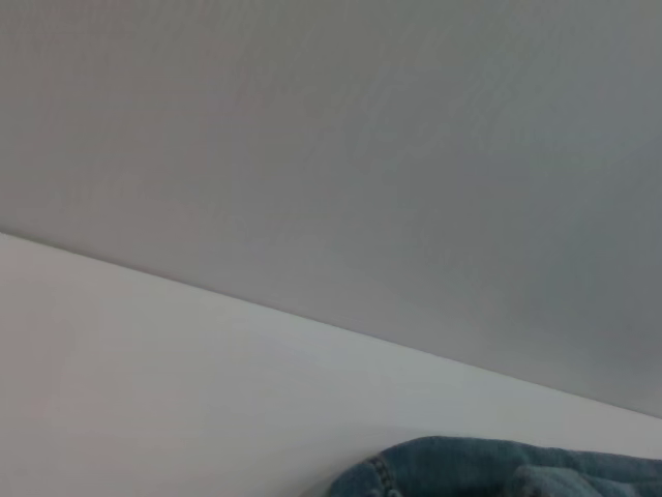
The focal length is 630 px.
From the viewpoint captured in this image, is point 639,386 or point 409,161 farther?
point 639,386

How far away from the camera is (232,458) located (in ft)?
0.936

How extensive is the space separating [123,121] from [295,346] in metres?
0.162

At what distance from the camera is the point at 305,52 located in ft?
0.979

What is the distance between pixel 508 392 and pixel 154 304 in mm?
279

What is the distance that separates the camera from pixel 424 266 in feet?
1.323

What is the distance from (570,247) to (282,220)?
19.9 centimetres

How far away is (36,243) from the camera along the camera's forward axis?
33.1 centimetres

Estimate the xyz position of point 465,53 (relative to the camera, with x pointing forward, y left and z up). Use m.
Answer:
(0.318, -0.070, 0.099)

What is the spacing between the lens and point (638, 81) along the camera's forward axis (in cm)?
35.2

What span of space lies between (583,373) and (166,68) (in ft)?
1.346

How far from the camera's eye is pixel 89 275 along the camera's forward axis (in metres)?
0.332

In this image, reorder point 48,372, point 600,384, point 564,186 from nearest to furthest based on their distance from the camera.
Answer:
1. point 48,372
2. point 564,186
3. point 600,384

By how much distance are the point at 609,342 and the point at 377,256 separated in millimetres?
232

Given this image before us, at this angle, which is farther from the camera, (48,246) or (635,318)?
(635,318)

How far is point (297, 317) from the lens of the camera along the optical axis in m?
0.406

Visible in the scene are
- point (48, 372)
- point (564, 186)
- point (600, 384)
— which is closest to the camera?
point (48, 372)

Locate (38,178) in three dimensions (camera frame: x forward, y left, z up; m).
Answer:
(0.309, 0.139, 0.035)

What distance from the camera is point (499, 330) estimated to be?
0.461m

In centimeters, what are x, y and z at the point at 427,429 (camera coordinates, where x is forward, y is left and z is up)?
(38.5, -6.2, -10.9)

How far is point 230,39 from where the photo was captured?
11.31 inches
